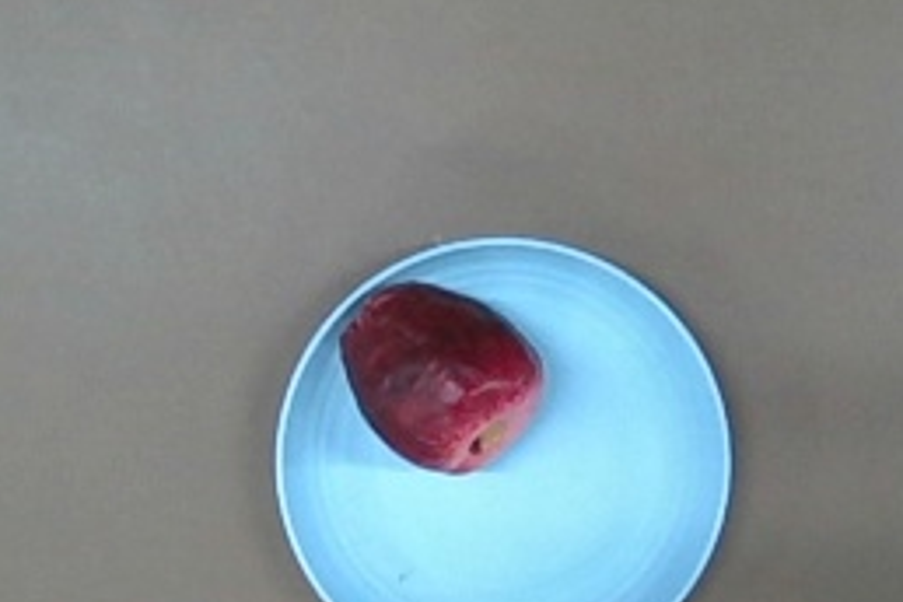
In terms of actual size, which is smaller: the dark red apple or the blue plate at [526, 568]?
The dark red apple.
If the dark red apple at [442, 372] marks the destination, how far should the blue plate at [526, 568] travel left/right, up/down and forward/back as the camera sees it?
0.034 m to the left / 0.088 m up / 0.075 m back.
